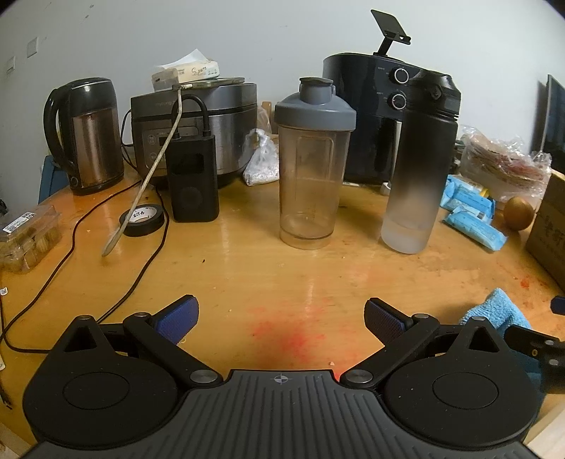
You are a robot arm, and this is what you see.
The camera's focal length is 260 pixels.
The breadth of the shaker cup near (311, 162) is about 3.1 inches.
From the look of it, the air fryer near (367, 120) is 19.2 inches from the camera.
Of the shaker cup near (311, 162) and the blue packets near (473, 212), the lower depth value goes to the shaker cup.
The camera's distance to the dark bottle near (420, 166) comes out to 11.1 inches.
